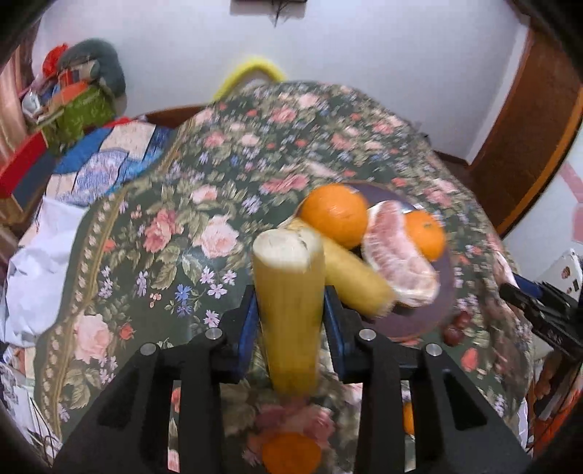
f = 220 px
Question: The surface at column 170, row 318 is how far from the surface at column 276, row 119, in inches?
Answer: 17.8

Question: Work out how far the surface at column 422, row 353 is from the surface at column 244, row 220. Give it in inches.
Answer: 7.8

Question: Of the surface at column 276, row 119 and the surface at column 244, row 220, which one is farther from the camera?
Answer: surface at column 276, row 119

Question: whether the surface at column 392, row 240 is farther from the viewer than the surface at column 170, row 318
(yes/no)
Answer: yes

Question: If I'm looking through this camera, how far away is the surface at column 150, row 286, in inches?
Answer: 6.8

